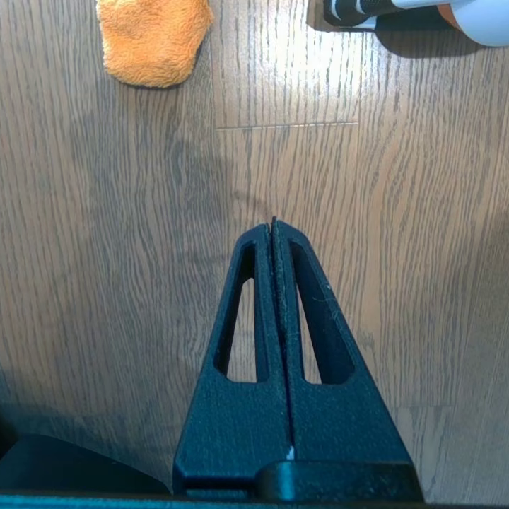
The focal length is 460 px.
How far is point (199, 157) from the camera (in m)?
0.418
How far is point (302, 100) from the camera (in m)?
0.401
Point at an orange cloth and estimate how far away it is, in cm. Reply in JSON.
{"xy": [152, 29], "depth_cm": 35.2}
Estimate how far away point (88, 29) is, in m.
0.380
